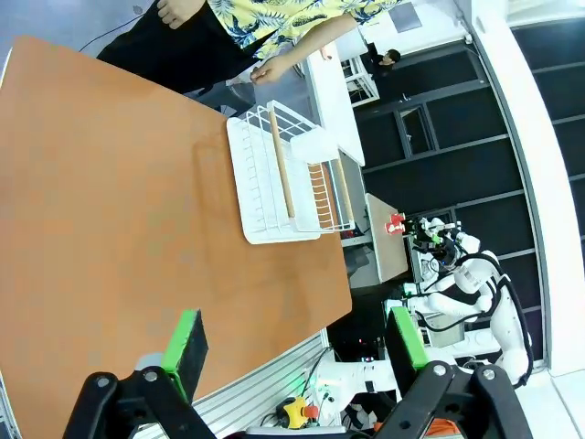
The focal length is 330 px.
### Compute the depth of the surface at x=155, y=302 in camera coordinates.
That's 48.5 centimeters.

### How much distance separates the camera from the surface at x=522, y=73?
Maybe 301.8 centimeters.

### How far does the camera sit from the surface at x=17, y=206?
The camera is 30.9 centimeters from the surface at x=17, y=206.

